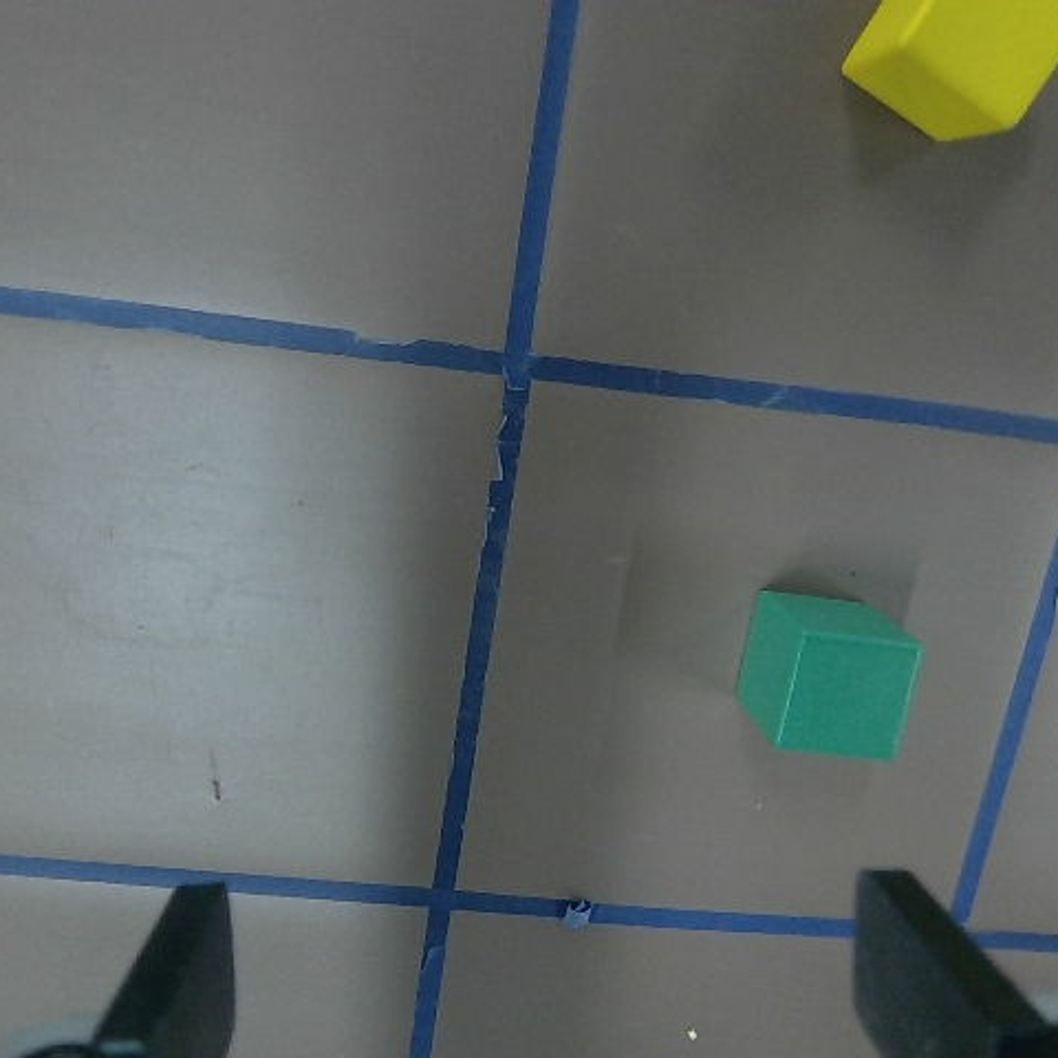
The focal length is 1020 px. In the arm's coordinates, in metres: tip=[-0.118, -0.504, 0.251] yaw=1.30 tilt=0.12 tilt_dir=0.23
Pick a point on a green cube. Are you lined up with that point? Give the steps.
Green cube: at (825, 673)
Going straight down, the gripper lands at: (452, 535)
Error right in the image: about 0.138 m
Error up in the image: about -0.047 m
Image right, in the arm's axes = (cos(yaw), sin(yaw)) = (cos(1.30), sin(1.30)) = (0.267, 0.964)
Image up, in the arm's axes = (-sin(yaw), cos(yaw)) = (-0.964, 0.267)
Move = error right * image right + error up * image up = 0.138 * (0.267, 0.964) + (-0.047) * (-0.964, 0.267) = (0.082, 0.120) m
New position = tip + move = (-0.118, -0.504) + (0.082, 0.120) = (-0.036, -0.384) m
Length of the move = sqrt(0.082^2 + 0.120^2) = 0.145 m
Lined up (within 0.02 m)? 0.145 >= 0.02, so no
